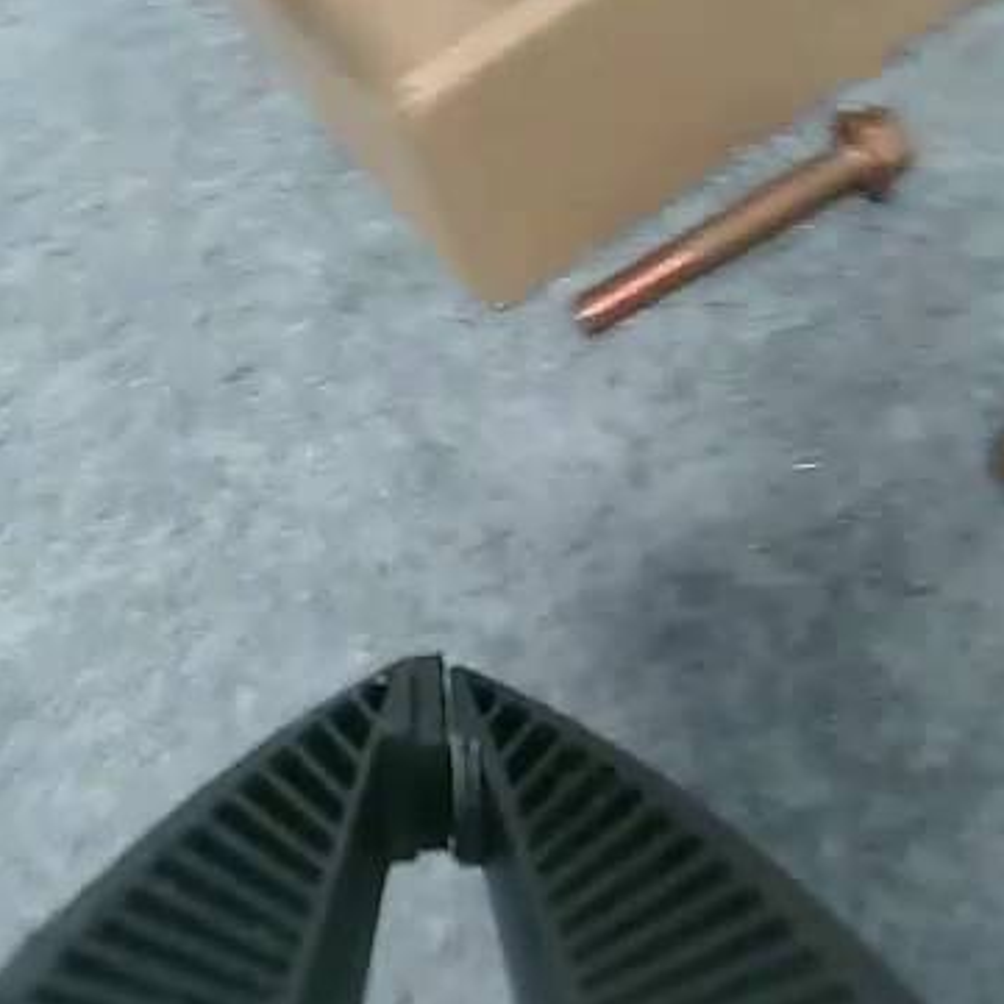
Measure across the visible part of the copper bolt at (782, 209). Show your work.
True size ≈ 6.2 cm
Endpoints: (646, 305), (901, 126)
Size in the image = √((901 − 646)² + (305 − 126)²) = 312 px
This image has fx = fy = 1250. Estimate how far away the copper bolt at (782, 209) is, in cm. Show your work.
Depth = focal length × true size ÷ size in the image = 1250 × 6.2 ÷ 312 = 24.8 cm
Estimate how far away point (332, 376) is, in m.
0.273
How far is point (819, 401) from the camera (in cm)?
24.7
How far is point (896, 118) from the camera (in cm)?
27.3
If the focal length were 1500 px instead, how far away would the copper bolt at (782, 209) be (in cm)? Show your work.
Depth = focal length × true size ÷ size in the image = 1500 × 6.2 ÷ 312 = 29.8 cm
